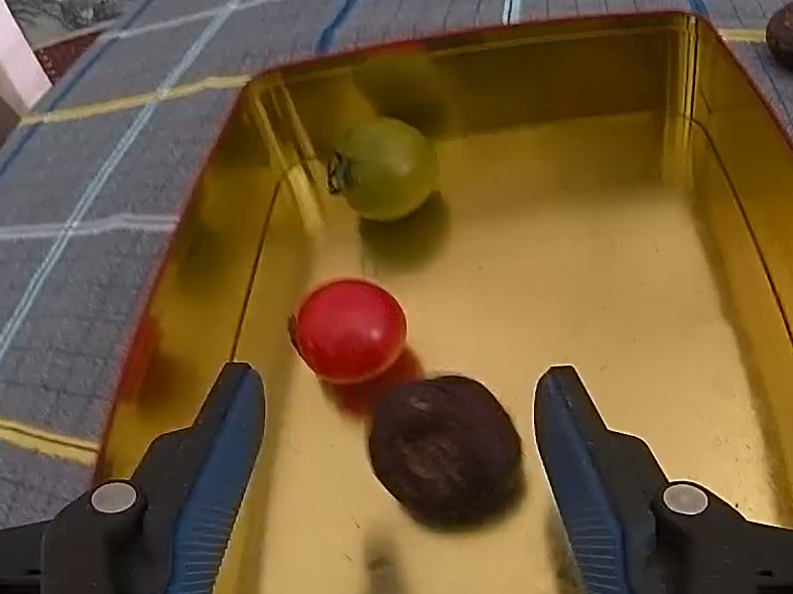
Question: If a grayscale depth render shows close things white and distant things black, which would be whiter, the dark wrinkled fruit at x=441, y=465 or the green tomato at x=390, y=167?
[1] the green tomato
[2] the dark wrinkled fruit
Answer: 2

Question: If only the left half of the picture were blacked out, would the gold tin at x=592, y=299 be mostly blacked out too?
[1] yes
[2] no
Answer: 2

